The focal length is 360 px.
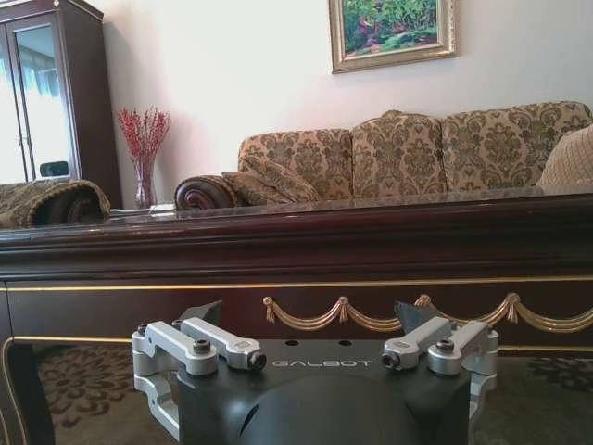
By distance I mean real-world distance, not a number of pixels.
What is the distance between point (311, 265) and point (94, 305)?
373 millimetres

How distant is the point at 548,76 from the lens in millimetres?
2157

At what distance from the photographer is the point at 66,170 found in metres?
2.627

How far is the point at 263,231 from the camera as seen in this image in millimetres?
482

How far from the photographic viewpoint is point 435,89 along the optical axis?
231.3 cm

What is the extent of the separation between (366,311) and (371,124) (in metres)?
1.898

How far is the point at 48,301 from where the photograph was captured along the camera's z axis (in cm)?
61.5

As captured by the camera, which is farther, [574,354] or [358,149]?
[358,149]

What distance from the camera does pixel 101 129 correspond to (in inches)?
106.96

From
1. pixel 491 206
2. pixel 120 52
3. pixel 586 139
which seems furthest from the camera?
pixel 120 52

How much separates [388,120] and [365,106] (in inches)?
12.34

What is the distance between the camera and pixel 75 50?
98.84 inches

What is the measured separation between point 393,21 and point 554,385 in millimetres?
2231

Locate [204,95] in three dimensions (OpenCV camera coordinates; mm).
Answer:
(-649, -960, 2666)

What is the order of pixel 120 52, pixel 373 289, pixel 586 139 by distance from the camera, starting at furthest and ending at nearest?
pixel 120 52 > pixel 586 139 > pixel 373 289

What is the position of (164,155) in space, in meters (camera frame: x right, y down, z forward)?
(-0.981, -0.535, 2.775)

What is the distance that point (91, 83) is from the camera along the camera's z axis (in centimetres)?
263.7

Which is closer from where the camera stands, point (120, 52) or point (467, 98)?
point (467, 98)

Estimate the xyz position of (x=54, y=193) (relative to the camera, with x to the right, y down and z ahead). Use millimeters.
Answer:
(-869, -116, 1310)

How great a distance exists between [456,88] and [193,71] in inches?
72.32

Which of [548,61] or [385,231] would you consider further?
[548,61]

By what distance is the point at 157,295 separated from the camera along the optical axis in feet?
1.841

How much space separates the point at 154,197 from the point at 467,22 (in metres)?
2.430
